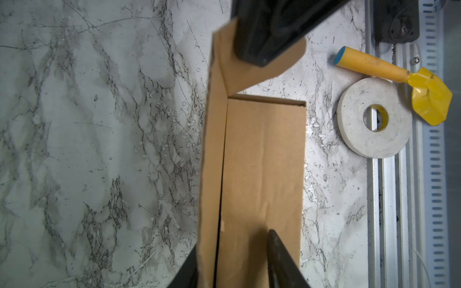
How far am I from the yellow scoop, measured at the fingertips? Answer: 28.9 cm
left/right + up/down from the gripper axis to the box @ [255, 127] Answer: right: 1.2 cm, up: 5.5 cm
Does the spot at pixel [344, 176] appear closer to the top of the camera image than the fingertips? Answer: yes
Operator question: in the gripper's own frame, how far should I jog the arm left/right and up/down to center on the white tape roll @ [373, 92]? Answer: right: 21.7 cm, up: 4.7 cm
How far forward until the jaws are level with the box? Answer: 2.9 cm
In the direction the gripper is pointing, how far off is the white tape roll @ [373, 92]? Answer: 19.9 cm
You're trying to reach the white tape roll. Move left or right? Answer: right
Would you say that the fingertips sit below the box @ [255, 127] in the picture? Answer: yes
